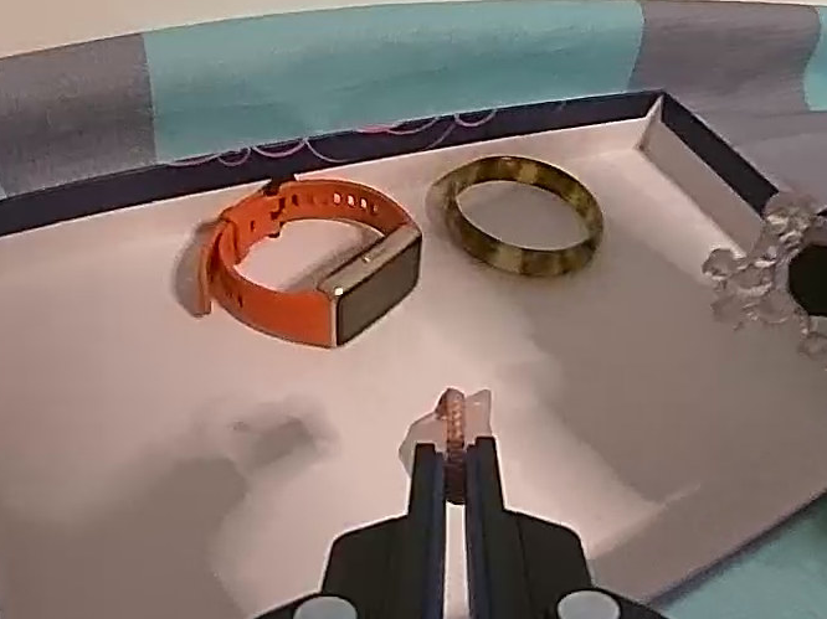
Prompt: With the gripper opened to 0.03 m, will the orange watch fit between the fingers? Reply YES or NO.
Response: NO

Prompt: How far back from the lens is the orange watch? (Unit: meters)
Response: 0.221 m

